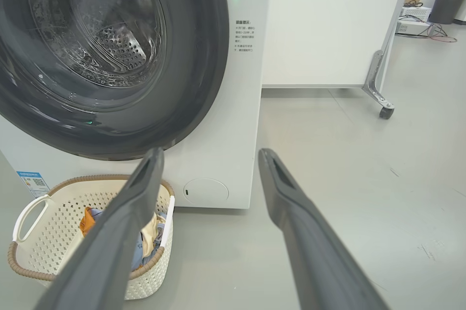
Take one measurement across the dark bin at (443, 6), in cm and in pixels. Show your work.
True span ≈ 22.4 cm
Edge pixels: (434, 3), (458, 11)
Span in the image = √((458 − 434)² + (11 − 3)²) = 25 px
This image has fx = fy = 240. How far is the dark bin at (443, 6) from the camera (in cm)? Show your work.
Distance = focal length × true span ÷ span in the image = 240 × 22.4 ÷ 25 = 215.0 cm
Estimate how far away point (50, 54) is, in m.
0.437
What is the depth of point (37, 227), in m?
0.472
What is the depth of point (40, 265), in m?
0.463
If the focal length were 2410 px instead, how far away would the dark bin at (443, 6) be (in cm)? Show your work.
Distance = focal length × true span ÷ span in the image = 2410 × 22.4 ÷ 25 = 2159.4 cm
